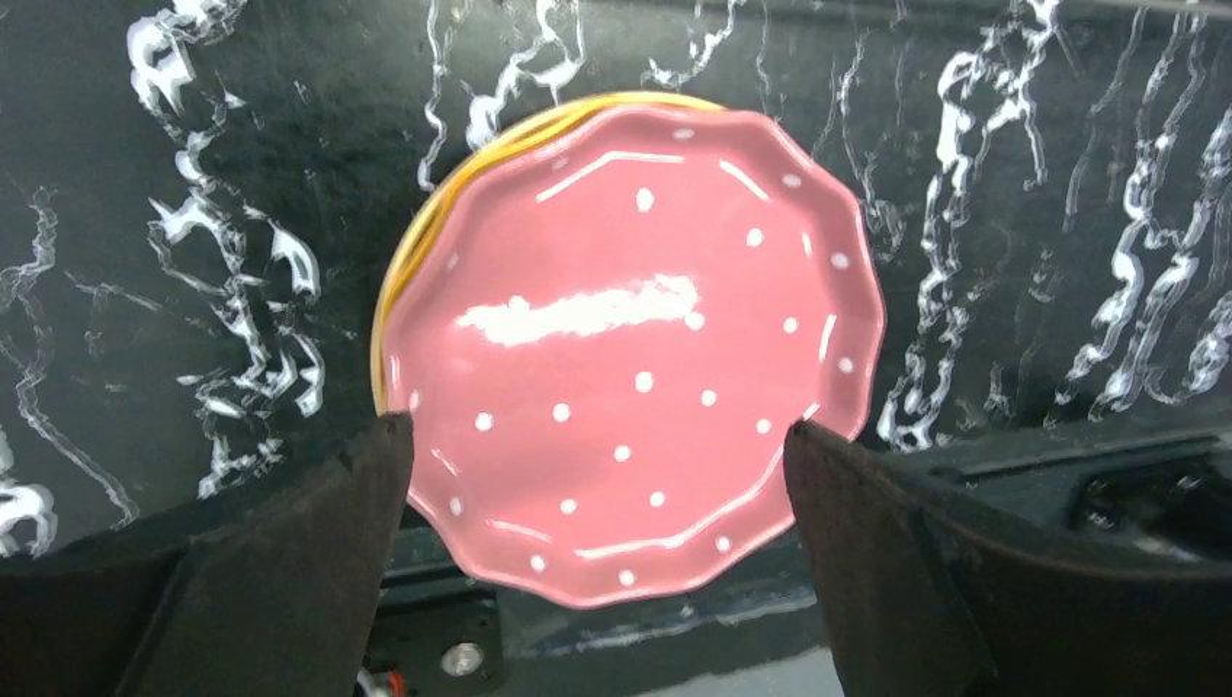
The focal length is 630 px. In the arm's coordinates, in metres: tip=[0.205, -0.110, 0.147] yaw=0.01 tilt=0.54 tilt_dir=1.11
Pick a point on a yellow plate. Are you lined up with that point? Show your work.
Yellow plate: pixel (554, 122)
Going straight down, the gripper lands at: (537, 317)
Offset right in the picture ~ 0.008 m
Offset up in the picture ~ 0.064 m
Picture right, in the arm's axes = (cos(yaw), sin(yaw)) = (cos(0.01), sin(0.01)) = (1.000, 0.010)
Picture up, in the arm's axes = (-sin(yaw), cos(yaw)) = (-0.010, 1.000)
Move = offset right * picture right + offset up * picture up = 0.008 * (1.000, 0.010) + 0.064 * (-0.010, 1.000) = (0.007, 0.064) m
Target = tip + move = (0.205, -0.110) + (0.007, 0.064) = (0.212, -0.046) m
Length of the move = sqrt(0.007**2 + 0.064**2) = 0.064 m
Lined up (within 0.02 m)? 0.064 >= 0.02, so no
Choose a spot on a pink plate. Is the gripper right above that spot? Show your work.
Pink plate: pixel (635, 315)
Going straight down, the gripper lands at: (537, 317)
Offset right in the picture ~ 0.038 m
Offset up in the picture ~ -0.004 m
Picture right, in the arm's axes = (cos(yaw), sin(yaw)) = (cos(0.01), sin(0.01)) = (1.000, 0.010)
Picture up, in the arm's axes = (-sin(yaw), cos(yaw)) = (-0.010, 1.000)
Move = offset right * picture right + offset up * picture up = 0.038 * (1.000, 0.010) + (-0.004) * (-0.010, 1.000) = (0.038, -0.004) m
Target = tip + move = (0.205, -0.110) + (0.038, -0.004) = (0.243, -0.114) m
Length of the move = sqrt(0.038**2 + (-0.004)**2) = 0.038 m
Lined up (within 0.02 m)? 0.038 >= 0.02, so no
